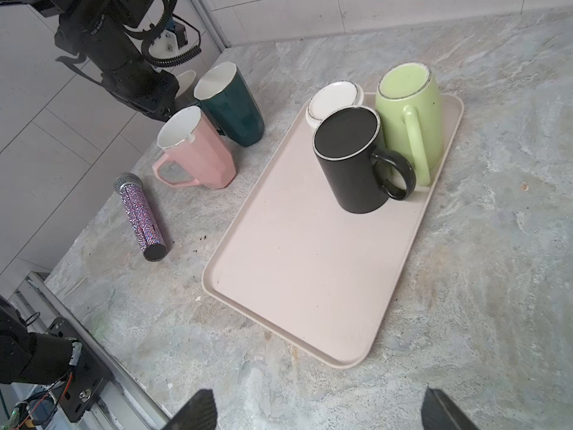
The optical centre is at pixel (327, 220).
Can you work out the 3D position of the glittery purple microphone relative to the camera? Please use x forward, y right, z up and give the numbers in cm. [56.3, -37.4, 11.8]
